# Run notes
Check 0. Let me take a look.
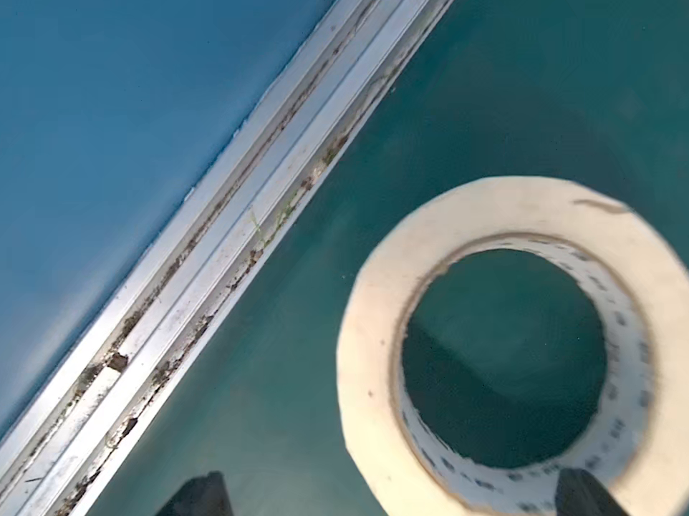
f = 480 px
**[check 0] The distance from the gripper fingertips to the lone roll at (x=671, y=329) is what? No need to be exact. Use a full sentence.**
The gap from the gripper tips to the lone roll at (x=671, y=329) is around 10 centimetres.

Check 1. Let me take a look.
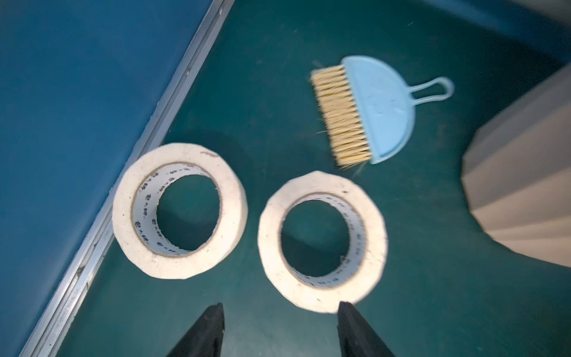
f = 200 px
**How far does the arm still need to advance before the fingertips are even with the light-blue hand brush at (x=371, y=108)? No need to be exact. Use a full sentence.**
The forward distance from the fingertips along the gripper's axis to the light-blue hand brush at (x=371, y=108) is 18 centimetres.

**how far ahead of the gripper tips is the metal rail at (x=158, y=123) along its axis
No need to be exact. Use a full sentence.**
The forward offset of the metal rail at (x=158, y=123) from the gripper's fingertips along the tool axis is 19 centimetres.

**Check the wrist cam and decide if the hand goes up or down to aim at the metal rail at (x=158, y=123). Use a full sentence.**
In this camera frame, the fingers aim at the metal rail at (x=158, y=123) once they move up.

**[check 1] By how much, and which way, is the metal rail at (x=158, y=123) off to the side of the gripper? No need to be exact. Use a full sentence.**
The lateral offset of the metal rail at (x=158, y=123) from the gripper fingertips is 15 centimetres to the left.

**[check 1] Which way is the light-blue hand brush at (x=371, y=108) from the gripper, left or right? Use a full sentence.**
To grasp the light-blue hand brush at (x=371, y=108), the jaws have to slide right.

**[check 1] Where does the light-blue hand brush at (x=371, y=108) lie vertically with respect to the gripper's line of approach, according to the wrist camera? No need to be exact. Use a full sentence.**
To line the gripper up with the light-blue hand brush at (x=371, y=108) in its own frame, it must move 6 centimetres up.

